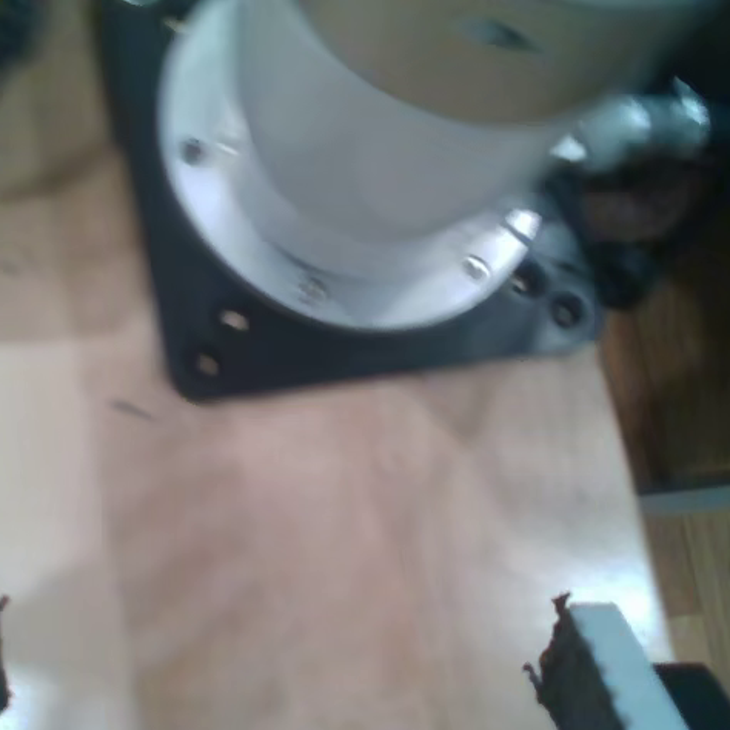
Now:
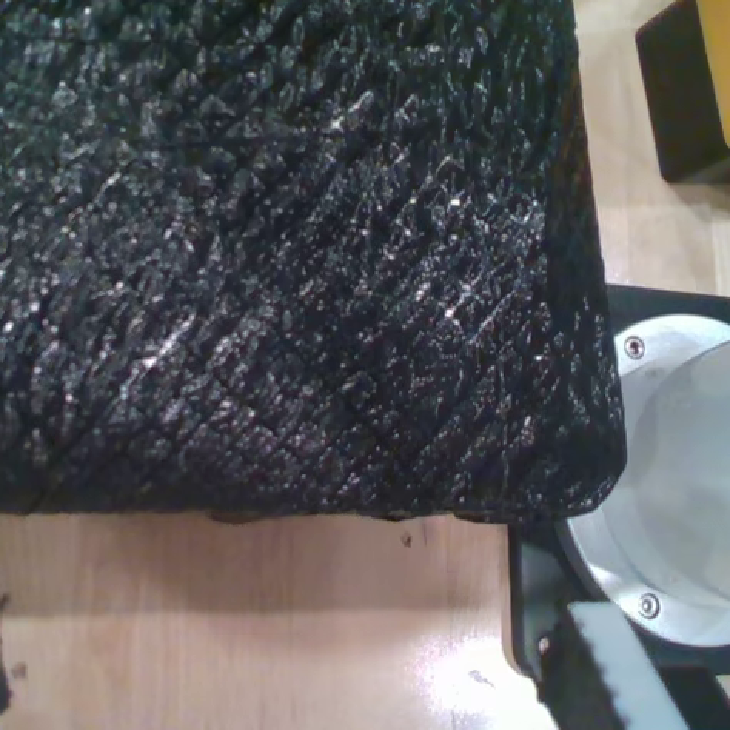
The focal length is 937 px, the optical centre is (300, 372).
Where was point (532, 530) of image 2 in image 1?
[168, 233]
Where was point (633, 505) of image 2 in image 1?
[236, 159]
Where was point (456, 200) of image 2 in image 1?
out of view
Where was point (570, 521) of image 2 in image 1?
[191, 205]
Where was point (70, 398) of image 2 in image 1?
out of view
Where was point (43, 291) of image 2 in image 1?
out of view
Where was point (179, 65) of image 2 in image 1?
out of view
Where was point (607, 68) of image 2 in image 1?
out of view
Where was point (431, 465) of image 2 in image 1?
out of view
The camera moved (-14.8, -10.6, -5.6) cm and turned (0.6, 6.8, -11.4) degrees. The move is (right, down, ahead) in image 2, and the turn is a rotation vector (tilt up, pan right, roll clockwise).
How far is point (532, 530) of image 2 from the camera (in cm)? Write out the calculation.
Match in image 1: (168, 233)
Lens distortion: small
Without the rotation = (168, 233) rotated by (-0.6, -6.8, 11.4) degrees = (83, 205)
Shift in x = 83 - 532 = -449 px
Pixels from centre = 83 - 300 = -217 px
Depth = (focal length * move right - pixels from centre * move ahead) / shift = (937 * (-14.8) - (-217) * (-5.6)) / (-449) = (-13867.6 - 1215.2) / (-449) = -15082.8 / (-449) = 33.6 cm
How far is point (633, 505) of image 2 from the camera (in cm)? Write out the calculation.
Match in image 1: (236, 159)
Lens distortion: small
Without the rotation = (236, 159) rotated by (-0.6, -6.8, 11.4) degrees = (167, 147)
Shift in x = 167 - 633 = -466 px
Pixels from centre = 167 - 300 = -133 px
Depth = (focal length * move right - pixels from centre * move ahead) / shift = (937 * (-14.8) - (-133) * (-5.6)) / (-466) = (-13867.6 - 744.8) / (-466) = -14612.4 / (-466) = 31.4 cm
